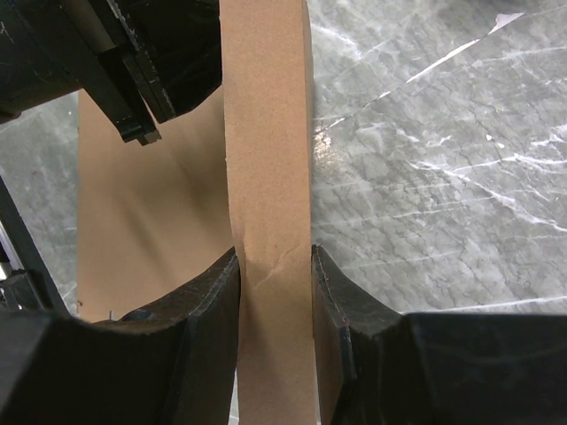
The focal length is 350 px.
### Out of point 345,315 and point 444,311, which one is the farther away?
point 444,311

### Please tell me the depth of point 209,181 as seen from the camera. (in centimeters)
roughly 27.9 centimeters

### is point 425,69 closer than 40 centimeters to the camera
yes

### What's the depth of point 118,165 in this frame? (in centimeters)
roughly 28.6 centimeters

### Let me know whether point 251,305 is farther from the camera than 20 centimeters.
no

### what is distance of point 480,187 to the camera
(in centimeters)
roughly 26.0 centimeters

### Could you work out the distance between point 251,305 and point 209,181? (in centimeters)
roughly 17.1 centimeters

